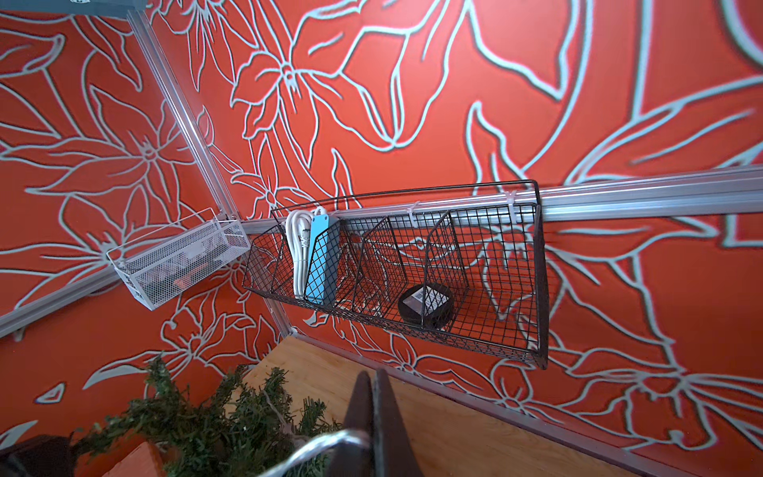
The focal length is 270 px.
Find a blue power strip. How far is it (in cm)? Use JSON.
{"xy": [324, 254], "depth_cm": 48.0}
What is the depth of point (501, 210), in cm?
34.3
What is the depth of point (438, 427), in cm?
52.0
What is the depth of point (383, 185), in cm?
47.5
